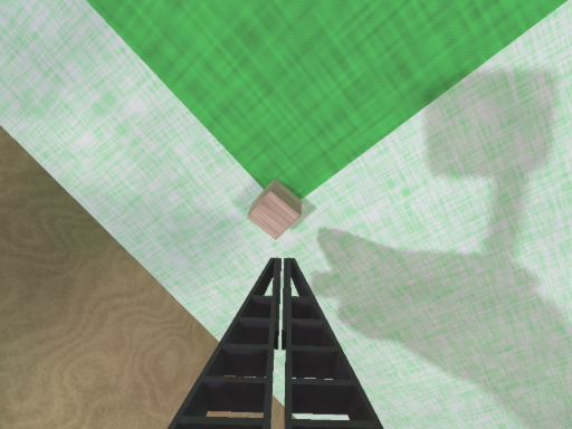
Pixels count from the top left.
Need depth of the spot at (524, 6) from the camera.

131 millimetres

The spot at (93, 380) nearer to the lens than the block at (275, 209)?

no

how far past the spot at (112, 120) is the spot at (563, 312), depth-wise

36 millimetres

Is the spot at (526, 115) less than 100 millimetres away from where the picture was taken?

no

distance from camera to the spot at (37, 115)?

166 millimetres

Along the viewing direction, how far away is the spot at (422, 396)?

247 millimetres

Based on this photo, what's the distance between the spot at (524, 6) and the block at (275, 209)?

137 millimetres

